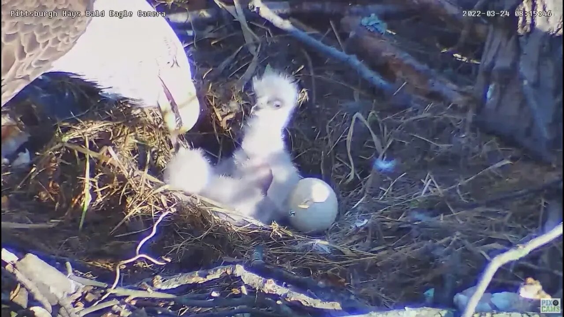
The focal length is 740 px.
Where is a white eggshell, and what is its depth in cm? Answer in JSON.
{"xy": [312, 206], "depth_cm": 77.8}
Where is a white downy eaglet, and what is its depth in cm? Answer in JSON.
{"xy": [268, 138], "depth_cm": 81.3}
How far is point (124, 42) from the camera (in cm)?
74.4
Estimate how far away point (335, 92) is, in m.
0.784
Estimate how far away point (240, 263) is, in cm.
72.7
